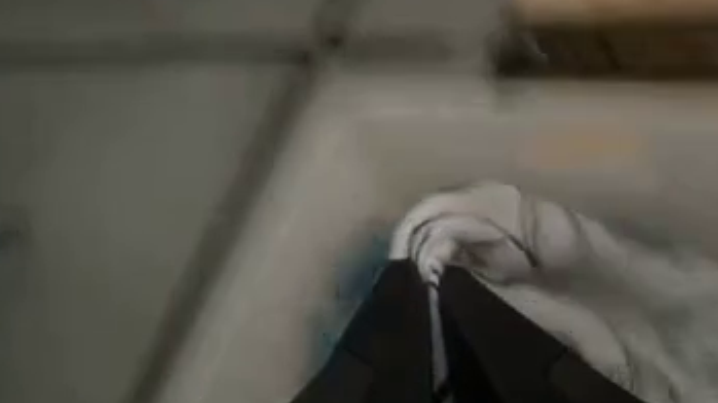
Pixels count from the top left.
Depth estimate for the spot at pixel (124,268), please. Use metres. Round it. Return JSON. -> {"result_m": 2.0}
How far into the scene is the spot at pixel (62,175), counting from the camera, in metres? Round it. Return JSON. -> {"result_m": 2.3}
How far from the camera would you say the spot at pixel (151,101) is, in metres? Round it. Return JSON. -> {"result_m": 2.4}
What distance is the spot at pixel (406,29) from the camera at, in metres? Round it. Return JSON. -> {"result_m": 2.0}
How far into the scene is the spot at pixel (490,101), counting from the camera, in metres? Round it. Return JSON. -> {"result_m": 0.4}
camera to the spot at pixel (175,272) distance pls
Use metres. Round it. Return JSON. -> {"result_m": 1.9}
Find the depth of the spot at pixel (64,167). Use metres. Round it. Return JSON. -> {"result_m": 2.4}
